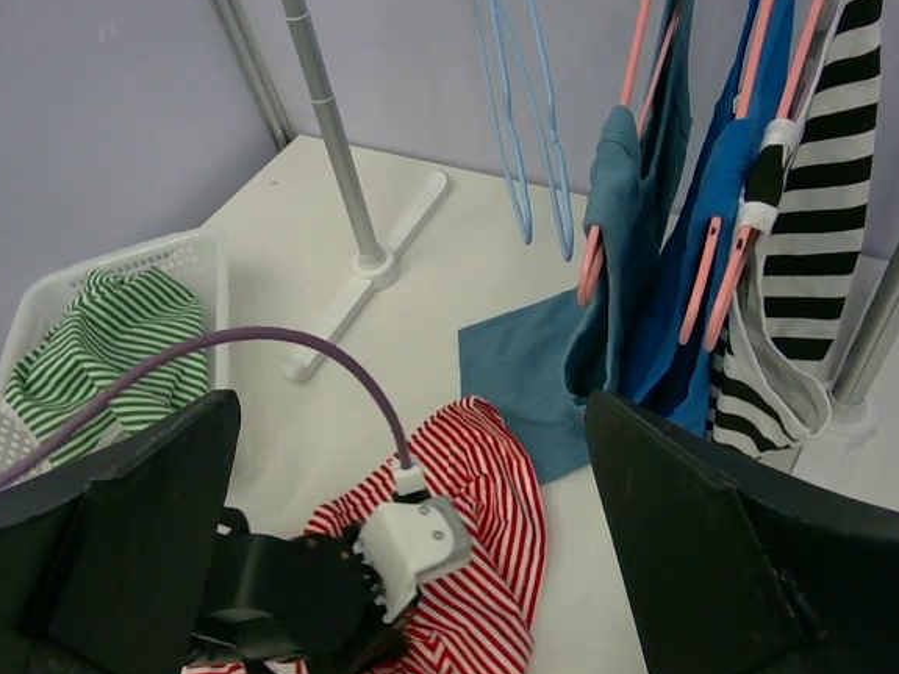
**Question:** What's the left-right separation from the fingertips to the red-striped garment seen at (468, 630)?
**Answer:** It's 4.1 cm right.

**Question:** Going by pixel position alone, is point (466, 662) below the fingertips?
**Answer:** Yes.

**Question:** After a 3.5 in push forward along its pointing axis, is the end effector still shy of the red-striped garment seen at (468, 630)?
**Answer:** No

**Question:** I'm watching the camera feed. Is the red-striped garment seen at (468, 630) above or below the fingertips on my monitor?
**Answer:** The red-striped garment seen at (468, 630) appears below the fingertips in the 2D image.

